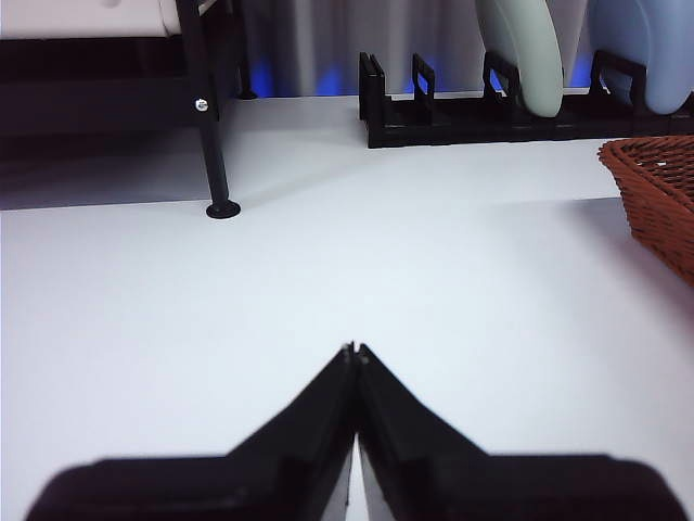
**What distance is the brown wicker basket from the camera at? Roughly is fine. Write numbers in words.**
thirty-two centimetres

